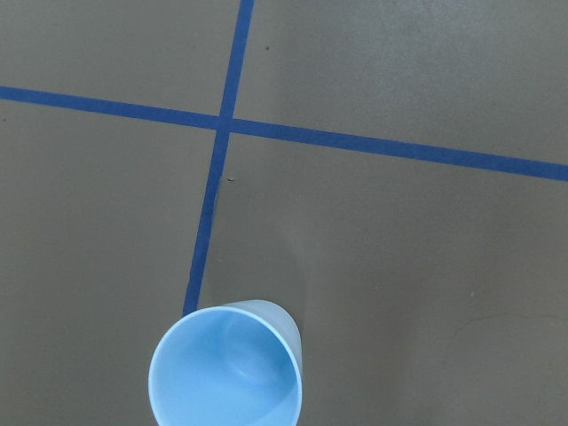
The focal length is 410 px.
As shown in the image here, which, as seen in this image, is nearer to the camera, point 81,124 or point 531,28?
point 531,28

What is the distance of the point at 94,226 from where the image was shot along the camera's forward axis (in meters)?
0.30

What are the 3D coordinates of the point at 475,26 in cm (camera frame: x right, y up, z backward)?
(12.4, 12.0, -26.5)

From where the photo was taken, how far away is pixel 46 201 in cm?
30.7

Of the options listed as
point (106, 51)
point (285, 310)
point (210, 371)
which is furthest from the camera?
point (106, 51)

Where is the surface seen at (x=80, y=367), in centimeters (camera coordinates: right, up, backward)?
(-15.0, -11.5, -30.0)

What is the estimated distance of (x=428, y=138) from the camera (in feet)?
0.88

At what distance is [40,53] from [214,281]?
0.723 feet

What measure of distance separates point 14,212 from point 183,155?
5.55 inches

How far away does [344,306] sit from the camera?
0.27 metres

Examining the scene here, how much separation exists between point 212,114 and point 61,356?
0.21 m

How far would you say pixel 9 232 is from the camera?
312mm

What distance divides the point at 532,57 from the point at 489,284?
0.15 meters

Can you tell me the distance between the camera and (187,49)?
29.4cm

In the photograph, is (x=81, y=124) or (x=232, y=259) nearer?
(x=232, y=259)

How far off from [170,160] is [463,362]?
239 millimetres

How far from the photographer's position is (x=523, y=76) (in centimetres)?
25.9

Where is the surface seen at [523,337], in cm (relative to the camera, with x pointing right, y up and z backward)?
(14.9, -7.9, -25.5)

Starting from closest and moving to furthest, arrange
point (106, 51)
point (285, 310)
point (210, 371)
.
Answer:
point (210, 371)
point (285, 310)
point (106, 51)

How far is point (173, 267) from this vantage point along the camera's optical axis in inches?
11.46

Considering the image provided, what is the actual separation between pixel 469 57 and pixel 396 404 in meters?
0.23

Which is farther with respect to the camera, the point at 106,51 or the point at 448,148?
the point at 106,51

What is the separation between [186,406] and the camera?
0.727 feet
